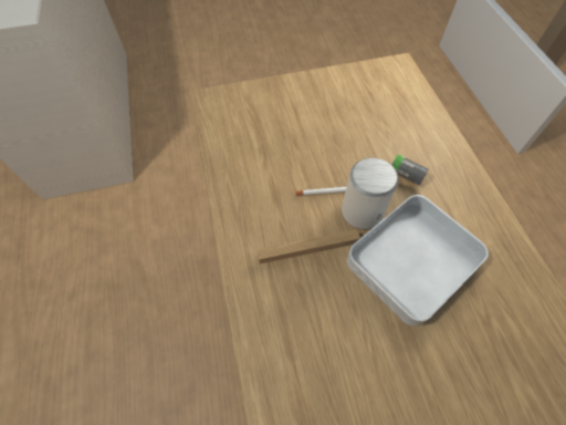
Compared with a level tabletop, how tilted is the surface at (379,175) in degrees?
0
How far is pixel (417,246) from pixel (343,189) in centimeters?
16.0
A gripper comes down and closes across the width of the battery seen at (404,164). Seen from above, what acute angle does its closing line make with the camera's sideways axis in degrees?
54
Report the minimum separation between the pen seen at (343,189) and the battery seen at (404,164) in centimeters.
5.1
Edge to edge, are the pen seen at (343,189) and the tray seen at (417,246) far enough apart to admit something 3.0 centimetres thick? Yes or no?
yes
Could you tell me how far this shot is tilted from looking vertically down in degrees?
31
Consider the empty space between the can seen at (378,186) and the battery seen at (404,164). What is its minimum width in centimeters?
6.6
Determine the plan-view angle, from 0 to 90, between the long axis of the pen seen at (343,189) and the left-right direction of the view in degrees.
5
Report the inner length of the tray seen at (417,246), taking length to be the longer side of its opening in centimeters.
17.5
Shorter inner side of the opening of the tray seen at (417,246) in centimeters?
14.8
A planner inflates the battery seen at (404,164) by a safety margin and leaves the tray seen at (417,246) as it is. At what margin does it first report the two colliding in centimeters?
3.7
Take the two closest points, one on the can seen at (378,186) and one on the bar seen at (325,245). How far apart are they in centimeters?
1.1
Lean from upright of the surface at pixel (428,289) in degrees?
90
